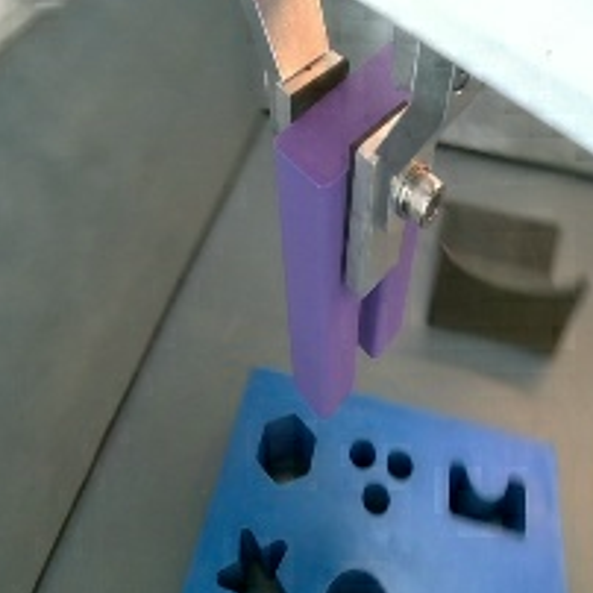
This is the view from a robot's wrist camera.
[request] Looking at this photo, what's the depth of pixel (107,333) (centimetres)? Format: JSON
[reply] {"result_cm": 40.9}
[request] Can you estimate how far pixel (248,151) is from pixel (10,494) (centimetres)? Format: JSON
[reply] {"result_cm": 39.6}
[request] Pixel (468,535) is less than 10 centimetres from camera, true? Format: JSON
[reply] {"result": false}
